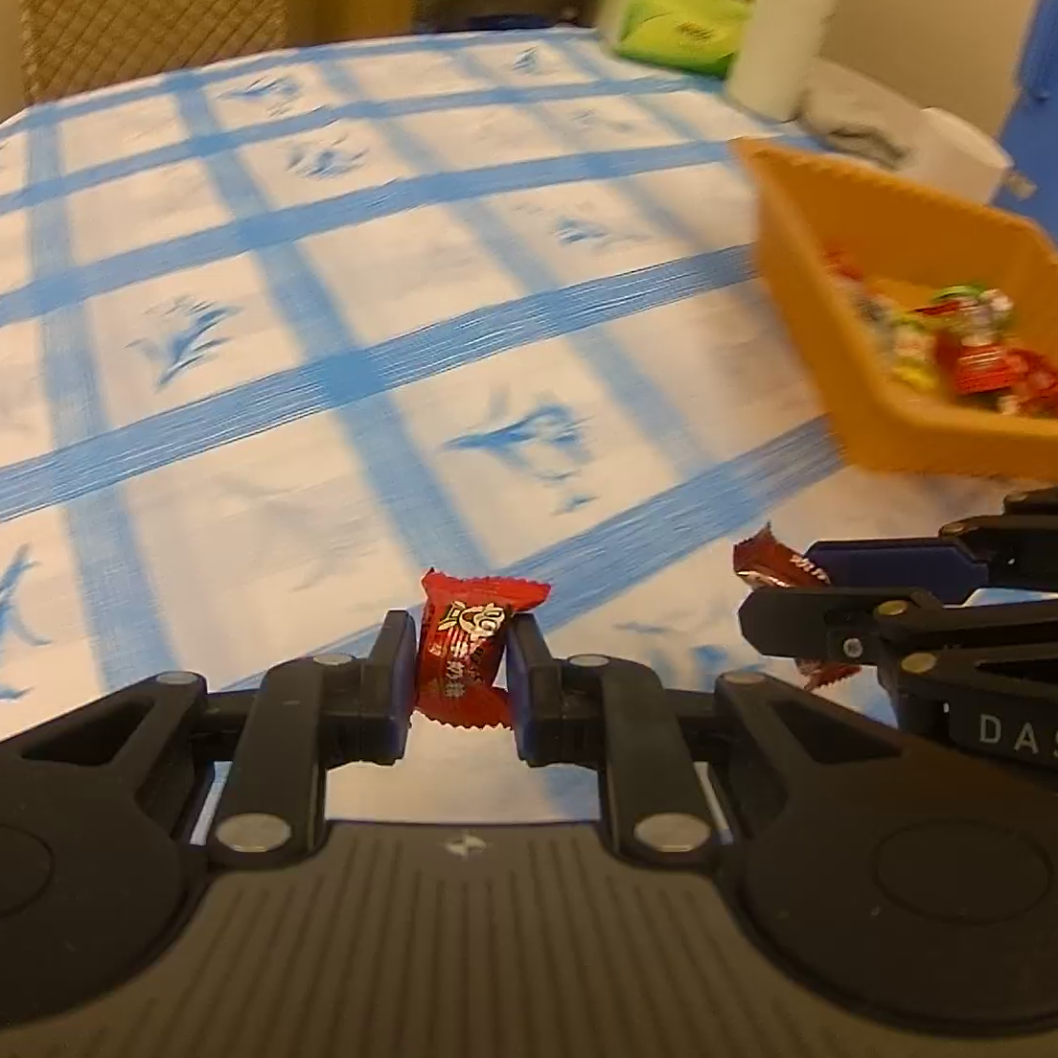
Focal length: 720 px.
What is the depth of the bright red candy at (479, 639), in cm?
16.2
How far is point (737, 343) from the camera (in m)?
0.34
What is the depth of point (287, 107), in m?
0.45
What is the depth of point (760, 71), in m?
0.52
